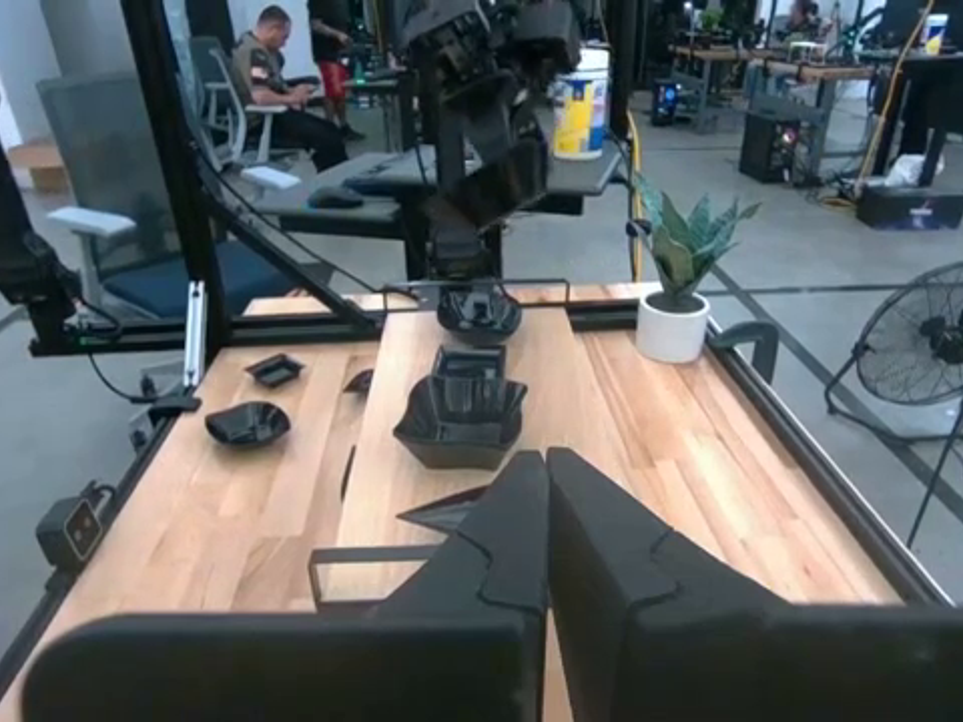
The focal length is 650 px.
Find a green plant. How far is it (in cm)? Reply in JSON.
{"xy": [689, 245], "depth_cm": 82.6}
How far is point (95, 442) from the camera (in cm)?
215.2
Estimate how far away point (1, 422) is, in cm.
225.7
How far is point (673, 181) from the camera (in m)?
4.952
